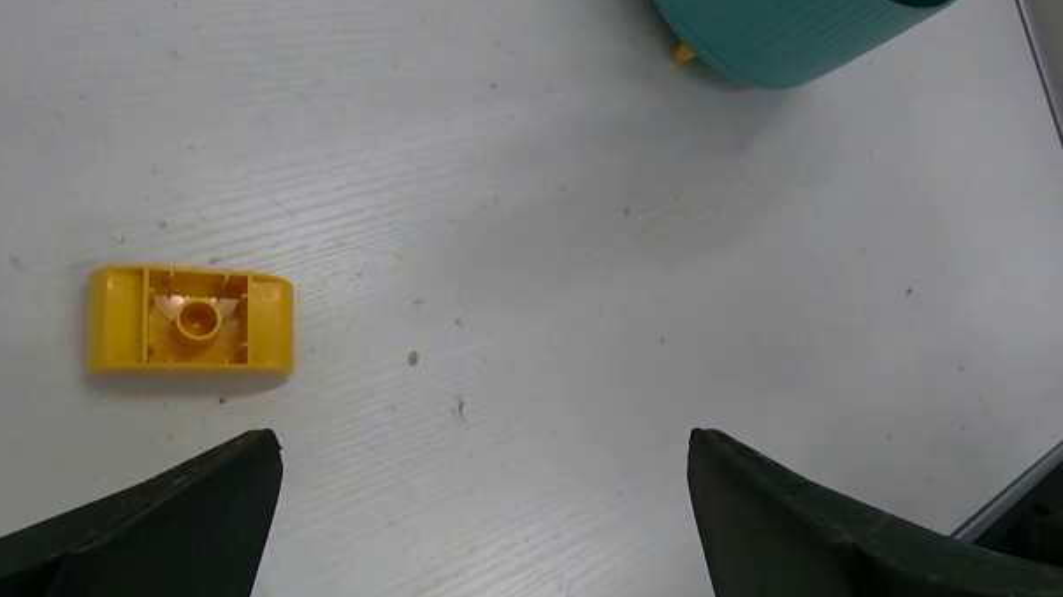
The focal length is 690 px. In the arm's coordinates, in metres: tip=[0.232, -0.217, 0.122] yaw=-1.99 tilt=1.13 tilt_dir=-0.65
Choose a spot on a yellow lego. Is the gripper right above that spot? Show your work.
Yellow lego: at (155, 316)
Going straight down, the gripper lands at: (350, 467)
Error right in the picture ~ -0.068 m
Error up in the picture ~ 0.044 m
Picture right, in the arm's axes = (cos(yaw), sin(yaw)) = (cos(-1.99), sin(-1.99)) = (-0.407, -0.913)
Picture up, in the arm's axes = (-sin(yaw), cos(yaw)) = (0.913, -0.407)
Move = error right * picture right + error up * picture up = -0.068 * (-0.407, -0.913) + 0.044 * (0.913, -0.407) = (0.068, 0.044) m
Target = tip + move = (0.232, -0.217) + (0.068, 0.044) = (0.300, -0.173) m
Length of the move = sqrt(0.068**2 + 0.044**2) = 0.081 m
Lined up (within 0.02 m)? 0.081 >= 0.02, so no
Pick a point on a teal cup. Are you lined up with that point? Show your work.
Teal cup: at (772, 13)
Going straight down, the gripper lands at: (350, 467)
Error right in the picture ~ 0.160 m
Error up in the picture ~ 0.195 m
Picture right, in the arm's axes = (cos(yaw), sin(yaw)) = (cos(-1.99), sin(-1.99)) = (-0.407, -0.913)
Picture up, in the arm's axes = (-sin(yaw), cos(yaw)) = (0.913, -0.407)
Move = error right * picture right + error up * picture up = 0.160 * (-0.407, -0.913) + 0.195 * (0.913, -0.407) = (0.113, -0.225) m
Target = tip + move = (0.232, -0.217) + (0.113, -0.225) = (0.345, -0.442) m
Length of the move = sqrt(0.113**2 + (-0.225)**2) = 0.252 m
Lined up (within 0.02 m)? 0.252 >= 0.02, so no
